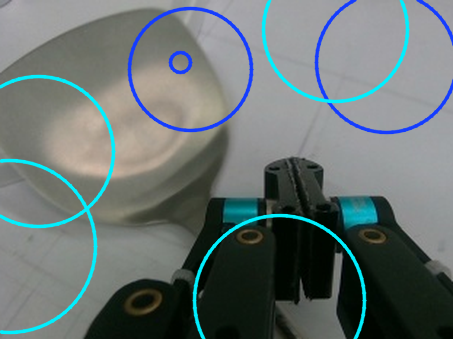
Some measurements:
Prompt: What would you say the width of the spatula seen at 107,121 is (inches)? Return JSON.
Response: {"estimate_in": 3}

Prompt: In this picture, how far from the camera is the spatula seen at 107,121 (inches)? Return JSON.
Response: {"estimate_in": 5}

